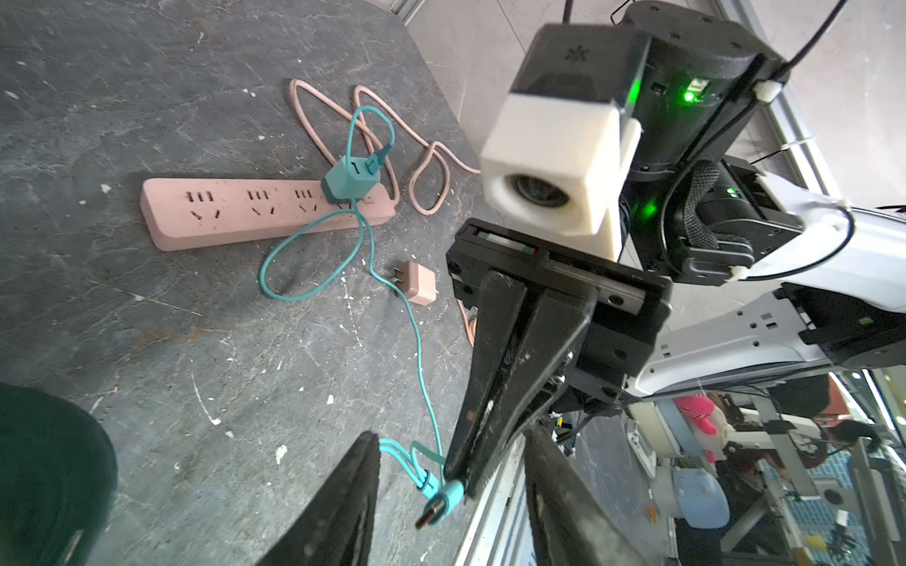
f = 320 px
- the pink power strip located at (x=264, y=211) left/right from fingers: Left by 16 centimeters
- distance, fingertips to the teal charger located at (x=350, y=180): 26 centimeters
- camera-to-pink power strip located at (x=264, y=211) distance: 27 centimeters
